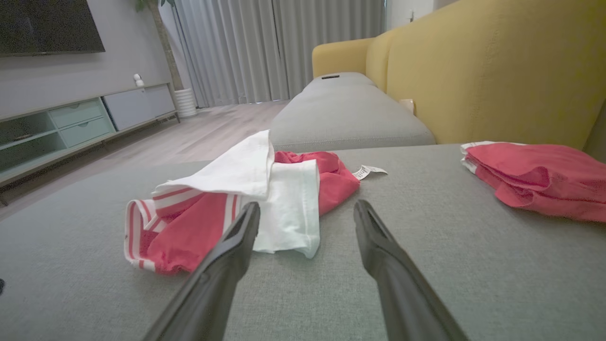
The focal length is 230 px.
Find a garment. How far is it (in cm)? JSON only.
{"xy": [301, 183], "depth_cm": 25.2}
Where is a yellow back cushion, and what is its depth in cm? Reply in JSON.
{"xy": [377, 78], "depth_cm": 169.8}
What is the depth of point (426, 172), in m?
0.339
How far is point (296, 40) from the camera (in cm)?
335.5
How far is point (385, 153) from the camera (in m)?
0.423
